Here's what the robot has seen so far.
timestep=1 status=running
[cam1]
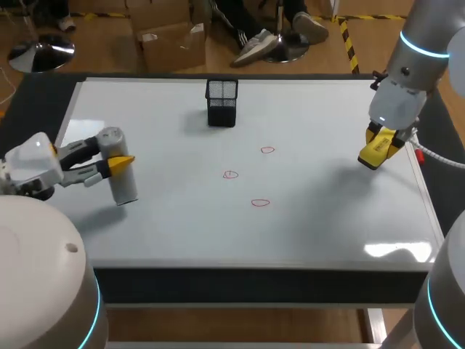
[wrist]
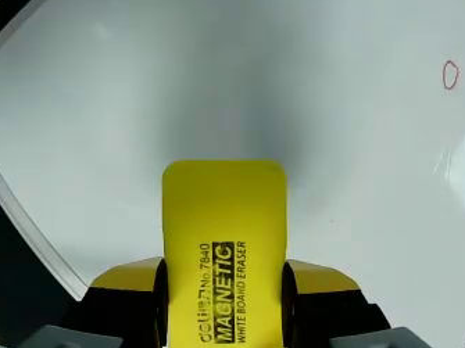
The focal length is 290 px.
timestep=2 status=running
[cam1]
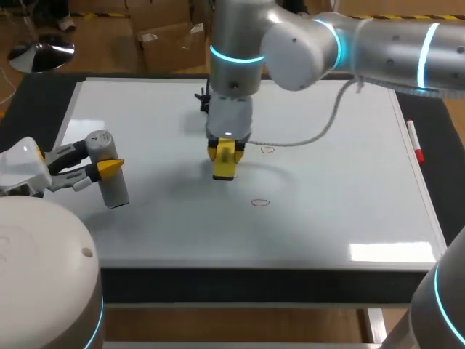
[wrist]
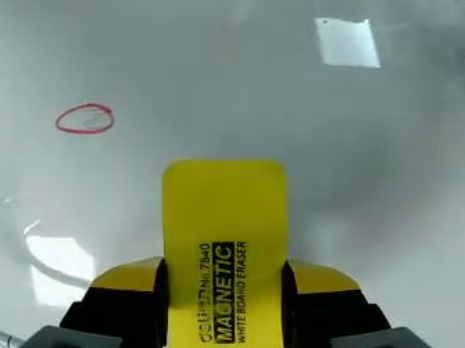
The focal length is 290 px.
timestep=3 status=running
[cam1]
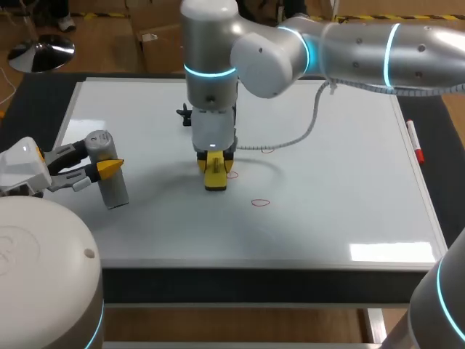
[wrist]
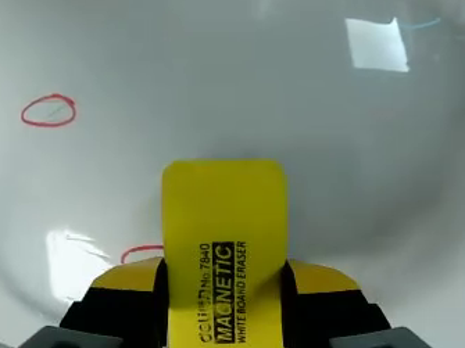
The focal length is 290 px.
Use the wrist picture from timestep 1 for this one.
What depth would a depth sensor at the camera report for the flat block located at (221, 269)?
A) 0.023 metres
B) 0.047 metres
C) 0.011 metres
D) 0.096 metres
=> D
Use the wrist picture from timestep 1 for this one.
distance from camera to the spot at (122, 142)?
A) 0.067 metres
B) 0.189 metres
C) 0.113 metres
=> B
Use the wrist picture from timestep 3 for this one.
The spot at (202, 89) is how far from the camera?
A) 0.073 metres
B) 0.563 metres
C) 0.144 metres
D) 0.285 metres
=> C
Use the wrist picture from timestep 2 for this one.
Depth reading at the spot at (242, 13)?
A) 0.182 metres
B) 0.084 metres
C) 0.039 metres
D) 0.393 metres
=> A
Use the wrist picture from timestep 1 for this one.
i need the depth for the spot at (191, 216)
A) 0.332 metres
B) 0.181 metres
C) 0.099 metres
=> C
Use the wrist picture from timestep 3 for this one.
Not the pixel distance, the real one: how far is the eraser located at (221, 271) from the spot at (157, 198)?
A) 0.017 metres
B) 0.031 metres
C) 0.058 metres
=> C
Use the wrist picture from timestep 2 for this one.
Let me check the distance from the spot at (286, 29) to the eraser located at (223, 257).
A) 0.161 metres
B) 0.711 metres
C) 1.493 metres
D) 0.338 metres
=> A
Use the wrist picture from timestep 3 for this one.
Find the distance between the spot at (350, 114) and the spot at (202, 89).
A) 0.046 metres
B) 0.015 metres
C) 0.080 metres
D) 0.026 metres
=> C
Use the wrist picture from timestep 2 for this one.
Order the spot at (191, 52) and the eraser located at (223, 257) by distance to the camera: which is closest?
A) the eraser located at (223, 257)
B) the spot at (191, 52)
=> A
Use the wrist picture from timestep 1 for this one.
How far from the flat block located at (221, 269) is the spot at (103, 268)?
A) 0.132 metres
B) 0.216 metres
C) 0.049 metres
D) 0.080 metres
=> A
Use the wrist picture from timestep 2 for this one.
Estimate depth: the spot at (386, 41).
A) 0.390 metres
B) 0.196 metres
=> B
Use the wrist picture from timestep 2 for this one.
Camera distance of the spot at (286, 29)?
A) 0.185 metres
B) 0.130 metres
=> A
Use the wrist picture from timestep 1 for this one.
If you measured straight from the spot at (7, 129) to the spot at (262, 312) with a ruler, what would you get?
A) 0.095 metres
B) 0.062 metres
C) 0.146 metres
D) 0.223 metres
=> D
